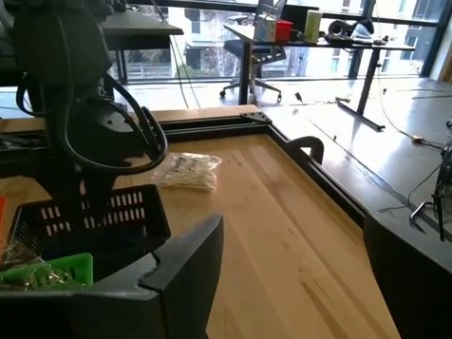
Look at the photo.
Prompt: In the gripper's frame, what is the left/right and up/down move toward the black basket near (119, 236)? [cm] Roughly is fine. Digits only. Positive means right and up.
Response: -21, -16

Prompt: Is the green basket near (70, 267) sitting left or right of the fingertips?
Response: left

Prompt: From the fingertips, how far forward (along the gripper axis) is the black basket near (119, 236)? [cm] Roughly is fine. Digits only.
Response: 24

Prompt: In camera terms, does the TCP go up or down to point at the green basket near (70, 267)?
Response: down

